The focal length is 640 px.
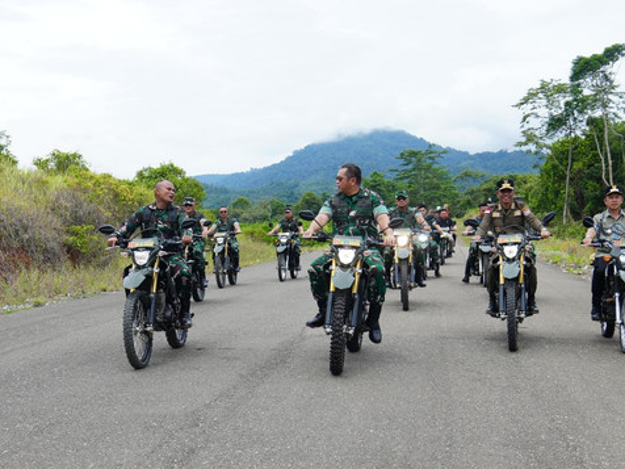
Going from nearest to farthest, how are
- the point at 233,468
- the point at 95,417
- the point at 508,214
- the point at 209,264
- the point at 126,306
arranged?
the point at 233,468 → the point at 95,417 → the point at 126,306 → the point at 508,214 → the point at 209,264

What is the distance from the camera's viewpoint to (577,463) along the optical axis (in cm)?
387

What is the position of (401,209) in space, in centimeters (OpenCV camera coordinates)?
(191, -54, 1372)

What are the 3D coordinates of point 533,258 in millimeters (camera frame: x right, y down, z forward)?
(2890, 308, 8305)

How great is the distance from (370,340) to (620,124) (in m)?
49.3

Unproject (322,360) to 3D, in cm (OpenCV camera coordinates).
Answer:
(11, 135, 683)

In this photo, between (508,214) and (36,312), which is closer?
(508,214)

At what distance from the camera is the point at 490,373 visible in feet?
20.2

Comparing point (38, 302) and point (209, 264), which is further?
point (209, 264)

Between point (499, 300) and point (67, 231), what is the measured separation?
1418cm

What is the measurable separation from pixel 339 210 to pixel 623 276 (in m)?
3.36

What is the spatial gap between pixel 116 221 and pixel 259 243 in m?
18.6

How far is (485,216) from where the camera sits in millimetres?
9179

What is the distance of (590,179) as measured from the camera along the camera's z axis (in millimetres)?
53787

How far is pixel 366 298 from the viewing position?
6.91 metres

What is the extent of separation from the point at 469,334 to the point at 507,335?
0.64m

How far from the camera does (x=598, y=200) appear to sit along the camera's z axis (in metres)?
53.2

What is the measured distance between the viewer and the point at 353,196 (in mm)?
7052

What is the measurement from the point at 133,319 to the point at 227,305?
5567 millimetres

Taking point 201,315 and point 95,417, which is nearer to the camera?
point 95,417

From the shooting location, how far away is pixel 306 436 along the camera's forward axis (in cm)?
438

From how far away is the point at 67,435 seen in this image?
4441 mm

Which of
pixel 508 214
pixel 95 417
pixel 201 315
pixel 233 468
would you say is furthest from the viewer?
pixel 201 315
